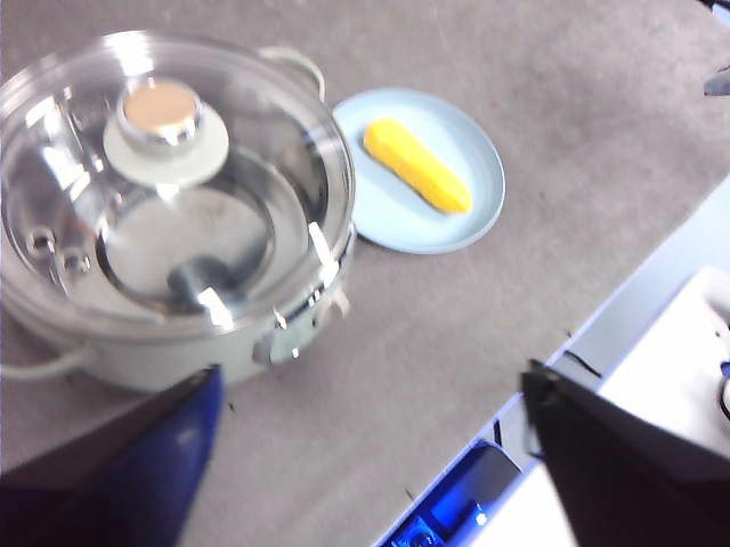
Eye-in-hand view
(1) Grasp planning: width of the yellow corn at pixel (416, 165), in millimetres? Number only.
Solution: 40
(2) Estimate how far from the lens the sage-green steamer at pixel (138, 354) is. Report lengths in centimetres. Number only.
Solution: 30.9
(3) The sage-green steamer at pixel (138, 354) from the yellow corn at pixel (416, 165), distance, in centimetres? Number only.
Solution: 31.8
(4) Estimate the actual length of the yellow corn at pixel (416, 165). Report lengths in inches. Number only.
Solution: 5.3
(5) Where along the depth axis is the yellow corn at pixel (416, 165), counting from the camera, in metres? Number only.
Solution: 0.517
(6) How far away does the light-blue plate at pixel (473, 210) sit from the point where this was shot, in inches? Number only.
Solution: 21.1
